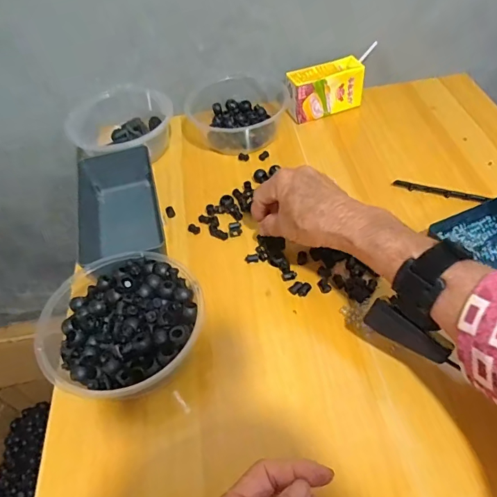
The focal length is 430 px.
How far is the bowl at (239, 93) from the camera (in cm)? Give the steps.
Endpoints: (183, 107), (287, 107)
True span ≈ 15.2 cm
Span in pixels = 287 − 183 = 104 px
Distance = focal length × true span ÷ span in pixels = 430 × 15.2 ÷ 104 = 62.8 cm
